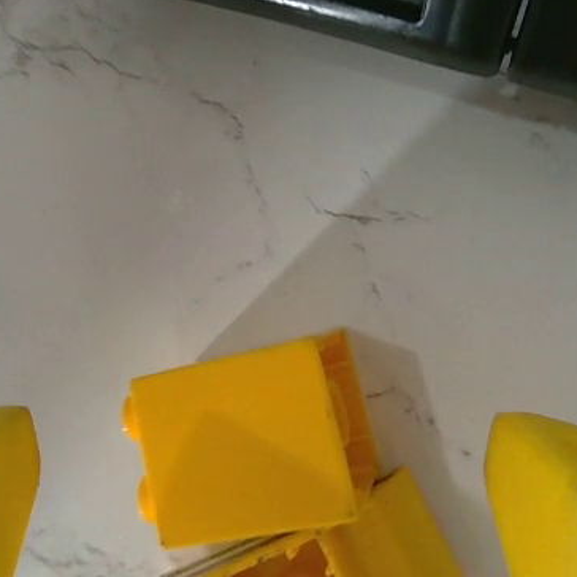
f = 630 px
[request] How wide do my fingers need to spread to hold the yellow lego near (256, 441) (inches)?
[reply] Approx. 1.2 inches.
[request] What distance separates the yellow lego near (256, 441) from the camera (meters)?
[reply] Approx. 0.112 meters.
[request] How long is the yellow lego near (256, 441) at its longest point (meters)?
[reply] Approx. 0.046 meters.
